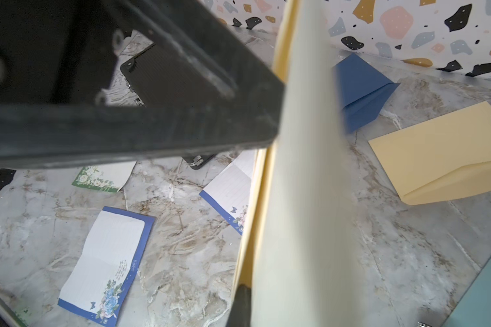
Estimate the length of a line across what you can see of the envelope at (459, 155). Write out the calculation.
Physical size ≈ 14.5 cm
Opposite edges: (445, 114), (473, 195)
Size in the image = sqrt((473 - 445)^2 + (195 - 114)^2) = 86 px
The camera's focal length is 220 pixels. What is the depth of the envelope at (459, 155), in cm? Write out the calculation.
Distance from the camera = focal length * physical size / size in the image = 220 * 14.5 / 86 = 37.1 cm
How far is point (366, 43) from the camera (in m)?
0.478
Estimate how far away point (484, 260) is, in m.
0.305
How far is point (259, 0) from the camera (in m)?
0.505
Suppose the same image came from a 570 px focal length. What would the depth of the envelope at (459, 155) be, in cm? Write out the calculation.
Distance from the camera = focal length * physical size / size in the image = 570 * 14.5 / 86 = 96.1 cm
